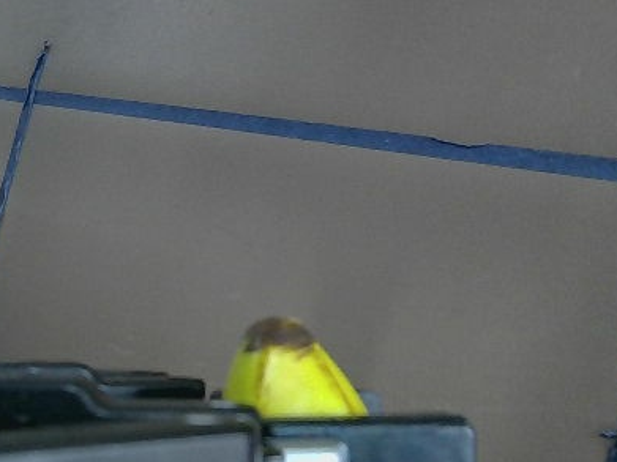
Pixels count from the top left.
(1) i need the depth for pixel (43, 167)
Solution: Approximately 0.477 metres.
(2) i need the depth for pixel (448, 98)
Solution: Approximately 0.370 metres.
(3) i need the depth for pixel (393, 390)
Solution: Approximately 0.350 metres.
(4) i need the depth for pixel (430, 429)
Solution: Approximately 0.111 metres.
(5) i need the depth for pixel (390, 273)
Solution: Approximately 0.363 metres.
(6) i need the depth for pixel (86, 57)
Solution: Approximately 0.480 metres.
